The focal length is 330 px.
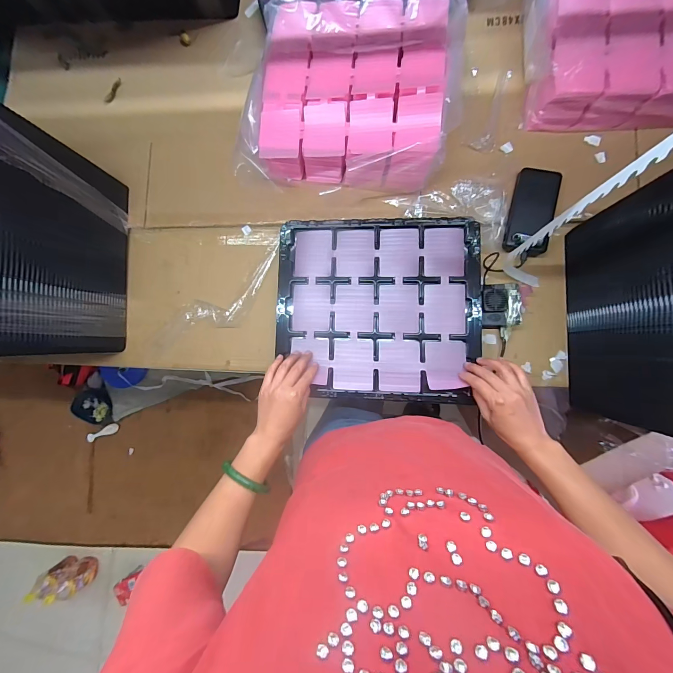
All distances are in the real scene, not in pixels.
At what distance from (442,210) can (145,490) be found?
148.7 centimetres

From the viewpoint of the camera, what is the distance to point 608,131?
2.015 feet

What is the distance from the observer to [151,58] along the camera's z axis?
2.298 feet

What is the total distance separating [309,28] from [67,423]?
5.507 ft

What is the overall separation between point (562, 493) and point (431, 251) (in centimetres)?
41.0

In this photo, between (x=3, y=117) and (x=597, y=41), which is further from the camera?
(x=597, y=41)

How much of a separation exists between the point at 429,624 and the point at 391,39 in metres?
0.783

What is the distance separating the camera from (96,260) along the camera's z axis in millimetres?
609

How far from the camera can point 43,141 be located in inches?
19.75

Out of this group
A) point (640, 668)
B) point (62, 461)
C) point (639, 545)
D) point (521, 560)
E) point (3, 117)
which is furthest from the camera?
point (62, 461)

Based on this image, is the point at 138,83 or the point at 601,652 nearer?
the point at 601,652

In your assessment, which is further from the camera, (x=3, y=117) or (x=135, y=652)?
(x=3, y=117)

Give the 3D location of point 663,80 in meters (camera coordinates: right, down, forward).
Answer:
(0.522, -0.411, 0.518)

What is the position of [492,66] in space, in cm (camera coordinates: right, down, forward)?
(31.2, -54.7, 63.9)

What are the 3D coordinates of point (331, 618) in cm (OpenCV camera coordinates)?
(-0.4, 16.7, 20.3)

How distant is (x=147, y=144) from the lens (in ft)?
2.272

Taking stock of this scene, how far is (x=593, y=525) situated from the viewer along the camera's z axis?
0.407 m

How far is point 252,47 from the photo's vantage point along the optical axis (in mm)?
688

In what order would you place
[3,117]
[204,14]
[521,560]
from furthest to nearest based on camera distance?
[204,14]
[3,117]
[521,560]

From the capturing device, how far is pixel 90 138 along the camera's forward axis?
2.212ft

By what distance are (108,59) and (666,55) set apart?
3.547 feet

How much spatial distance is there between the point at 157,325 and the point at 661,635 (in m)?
0.784

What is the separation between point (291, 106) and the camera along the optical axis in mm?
559
